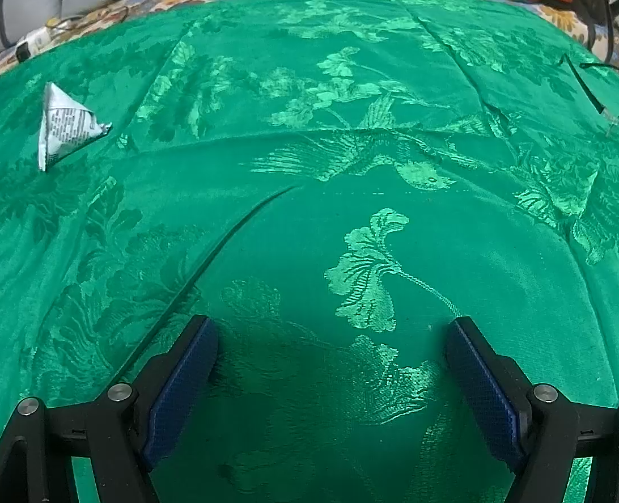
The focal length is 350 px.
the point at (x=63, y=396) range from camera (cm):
10.7
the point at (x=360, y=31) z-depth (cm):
27.3
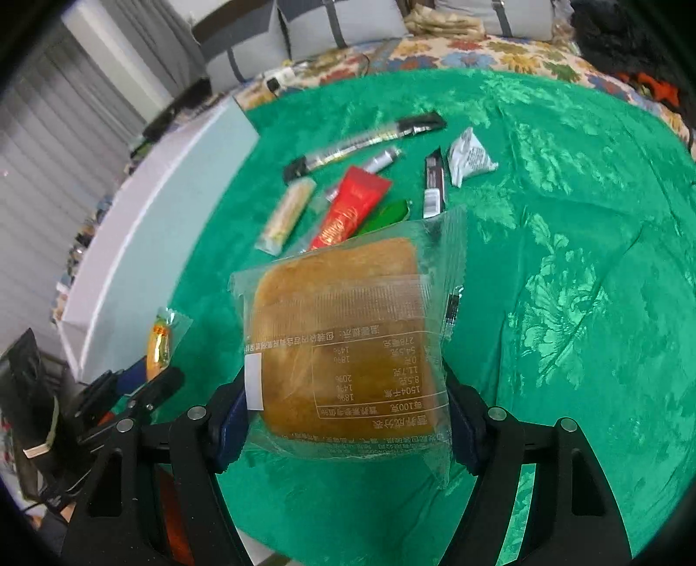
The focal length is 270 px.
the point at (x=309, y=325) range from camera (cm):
9.1
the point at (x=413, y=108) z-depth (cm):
31.5
